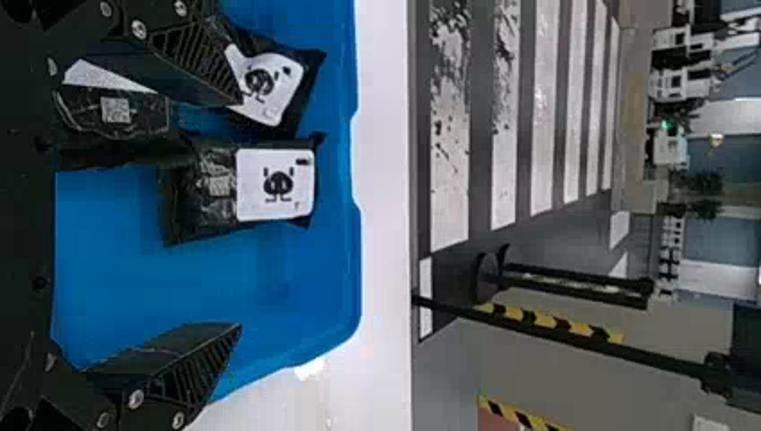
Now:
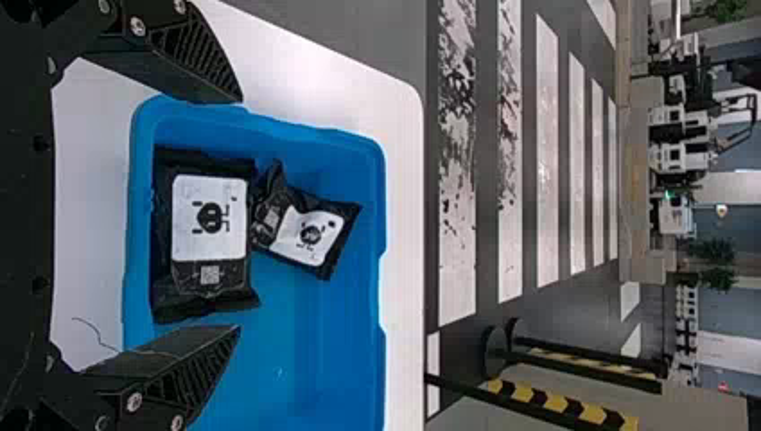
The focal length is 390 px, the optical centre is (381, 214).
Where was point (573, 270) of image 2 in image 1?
[566, 199]
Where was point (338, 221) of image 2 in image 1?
[295, 69]
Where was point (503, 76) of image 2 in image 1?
out of view
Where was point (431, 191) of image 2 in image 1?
[422, 111]
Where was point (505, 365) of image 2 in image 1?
[497, 290]
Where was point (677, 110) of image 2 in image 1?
[683, 33]
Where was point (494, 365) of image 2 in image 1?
[486, 290]
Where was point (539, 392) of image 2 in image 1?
[528, 313]
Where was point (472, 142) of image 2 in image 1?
[466, 60]
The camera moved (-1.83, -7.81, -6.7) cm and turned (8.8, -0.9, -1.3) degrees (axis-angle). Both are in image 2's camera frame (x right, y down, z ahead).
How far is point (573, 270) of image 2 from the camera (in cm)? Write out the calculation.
Match in image 1: (566, 199)
Lens distortion: small
With the camera's turn undone = (566, 199) rotated by (-8.8, 0.9, 1.3) degrees = (574, 264)
Parallax in y = 264 - 270 = -6 px, too small to triangulate
Depth ≈ 385.6 cm
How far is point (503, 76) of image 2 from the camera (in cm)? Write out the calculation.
Match in image 1: out of view, so can't triangulate
Depth ≈ 261.9 cm
